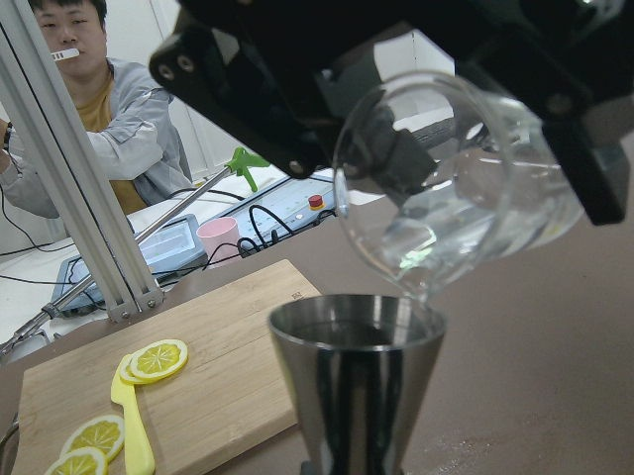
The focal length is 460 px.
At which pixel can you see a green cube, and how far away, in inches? I can't tell, because I don't see any green cube.
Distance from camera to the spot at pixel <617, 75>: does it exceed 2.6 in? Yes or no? yes
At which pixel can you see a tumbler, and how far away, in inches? <456, 188>, 5 in
